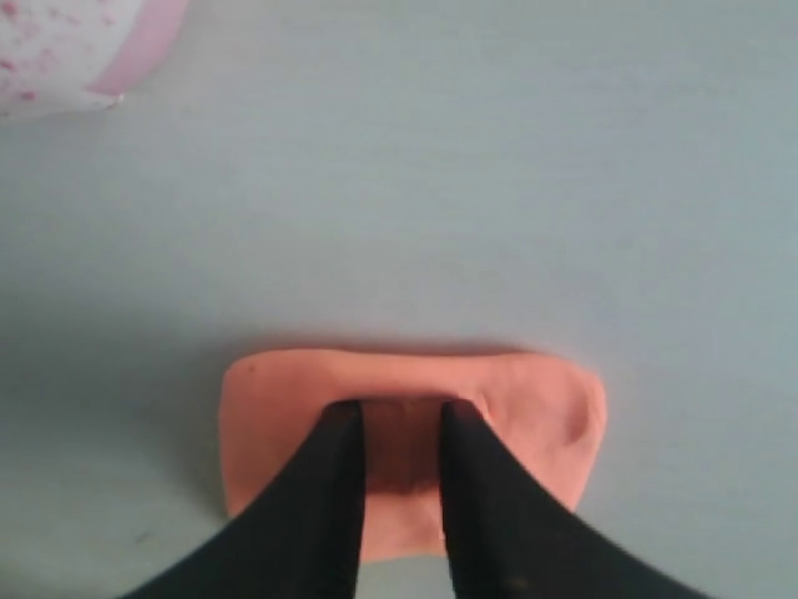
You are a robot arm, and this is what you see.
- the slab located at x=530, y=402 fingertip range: 26 mm
